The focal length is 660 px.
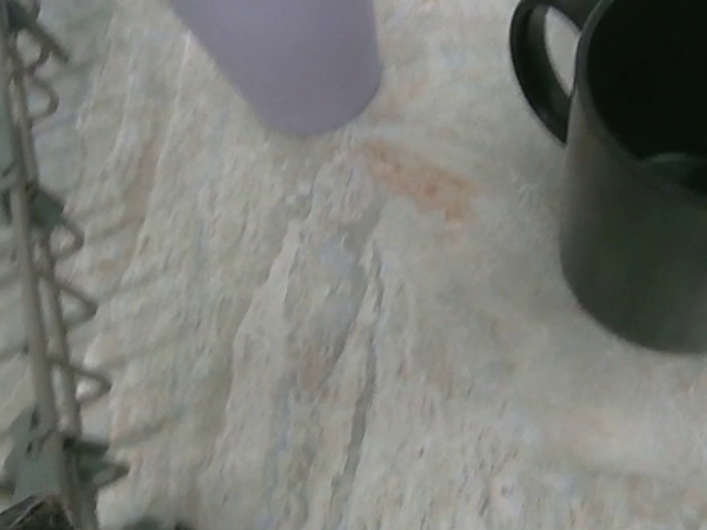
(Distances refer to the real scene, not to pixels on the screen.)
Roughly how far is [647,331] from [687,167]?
6.9cm

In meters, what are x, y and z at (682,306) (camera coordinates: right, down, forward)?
(0.092, 0.012, 0.181)

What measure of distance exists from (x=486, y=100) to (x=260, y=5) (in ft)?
0.349

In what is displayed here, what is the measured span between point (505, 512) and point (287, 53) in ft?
0.565

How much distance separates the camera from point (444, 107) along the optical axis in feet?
0.913

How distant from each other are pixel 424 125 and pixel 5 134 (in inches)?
6.08

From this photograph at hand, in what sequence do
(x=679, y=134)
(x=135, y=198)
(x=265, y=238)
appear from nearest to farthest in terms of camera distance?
(x=679, y=134) → (x=265, y=238) → (x=135, y=198)

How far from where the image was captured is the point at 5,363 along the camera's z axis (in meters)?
0.274

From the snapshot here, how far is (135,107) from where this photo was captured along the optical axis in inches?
12.53

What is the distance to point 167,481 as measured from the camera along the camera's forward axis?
23.7cm

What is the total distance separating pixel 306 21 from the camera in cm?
22.4

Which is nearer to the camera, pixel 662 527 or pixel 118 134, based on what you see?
pixel 662 527

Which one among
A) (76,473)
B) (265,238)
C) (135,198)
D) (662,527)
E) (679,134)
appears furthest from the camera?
(135,198)

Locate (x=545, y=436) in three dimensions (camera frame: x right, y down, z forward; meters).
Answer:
(0.064, 0.057, 0.214)

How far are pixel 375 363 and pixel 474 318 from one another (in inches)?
1.56

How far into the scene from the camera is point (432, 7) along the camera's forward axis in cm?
30.3

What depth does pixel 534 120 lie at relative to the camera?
266mm

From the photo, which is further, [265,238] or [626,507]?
[265,238]

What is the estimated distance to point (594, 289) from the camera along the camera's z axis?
8.18 inches

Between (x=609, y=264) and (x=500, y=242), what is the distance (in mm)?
66

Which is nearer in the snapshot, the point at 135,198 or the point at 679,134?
the point at 679,134

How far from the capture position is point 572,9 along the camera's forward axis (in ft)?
0.611

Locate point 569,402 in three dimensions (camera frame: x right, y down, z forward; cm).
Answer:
(7.2, 4.6, 21.7)
